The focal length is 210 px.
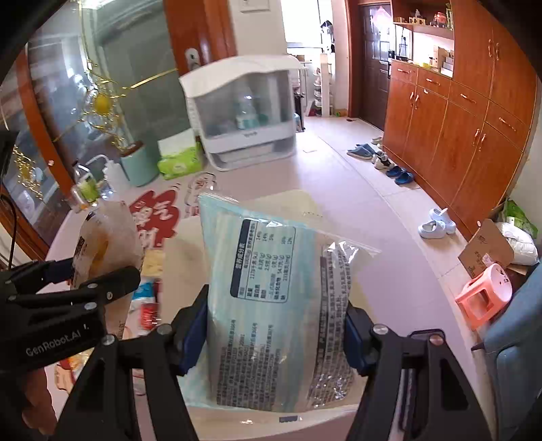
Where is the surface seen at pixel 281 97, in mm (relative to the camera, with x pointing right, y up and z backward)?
(24, 337, -435)

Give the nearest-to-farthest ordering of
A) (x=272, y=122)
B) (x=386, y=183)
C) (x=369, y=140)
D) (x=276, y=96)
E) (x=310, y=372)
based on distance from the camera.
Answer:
(x=310, y=372), (x=276, y=96), (x=272, y=122), (x=386, y=183), (x=369, y=140)

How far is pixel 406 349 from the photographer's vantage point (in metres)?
0.061

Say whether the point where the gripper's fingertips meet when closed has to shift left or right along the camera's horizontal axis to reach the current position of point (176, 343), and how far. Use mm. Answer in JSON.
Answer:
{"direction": "left", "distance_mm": 38}

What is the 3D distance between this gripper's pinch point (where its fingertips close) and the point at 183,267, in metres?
0.232

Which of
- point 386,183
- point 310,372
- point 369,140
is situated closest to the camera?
point 310,372

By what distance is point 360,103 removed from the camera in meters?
2.485

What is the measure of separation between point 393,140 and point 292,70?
1.791m

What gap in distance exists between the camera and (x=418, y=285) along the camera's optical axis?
0.932ft

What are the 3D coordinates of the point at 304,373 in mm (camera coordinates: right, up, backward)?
(16, -68, -84)

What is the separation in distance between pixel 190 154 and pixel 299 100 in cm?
191.6

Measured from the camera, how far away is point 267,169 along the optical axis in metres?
0.540

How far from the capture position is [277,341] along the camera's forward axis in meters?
0.087

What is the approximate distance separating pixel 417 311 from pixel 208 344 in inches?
12.77

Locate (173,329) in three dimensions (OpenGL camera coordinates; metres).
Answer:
(-0.041, -0.040, -0.073)

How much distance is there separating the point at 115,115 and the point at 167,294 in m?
0.666

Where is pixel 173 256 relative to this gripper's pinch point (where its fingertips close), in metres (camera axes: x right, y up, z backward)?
(-0.156, 0.001, -0.170)

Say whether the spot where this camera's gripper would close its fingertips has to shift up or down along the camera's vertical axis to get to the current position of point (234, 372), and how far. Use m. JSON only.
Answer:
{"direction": "down", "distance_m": 0.029}

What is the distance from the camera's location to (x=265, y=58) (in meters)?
0.367

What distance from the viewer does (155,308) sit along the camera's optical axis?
0.925 ft

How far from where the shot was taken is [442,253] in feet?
3.480

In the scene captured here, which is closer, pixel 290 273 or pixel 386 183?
pixel 290 273

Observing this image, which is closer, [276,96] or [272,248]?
[272,248]

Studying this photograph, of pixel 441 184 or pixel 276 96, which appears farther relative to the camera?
pixel 441 184

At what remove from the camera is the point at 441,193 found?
1263 mm

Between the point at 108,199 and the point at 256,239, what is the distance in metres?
0.771

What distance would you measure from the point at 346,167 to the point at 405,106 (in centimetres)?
156.7
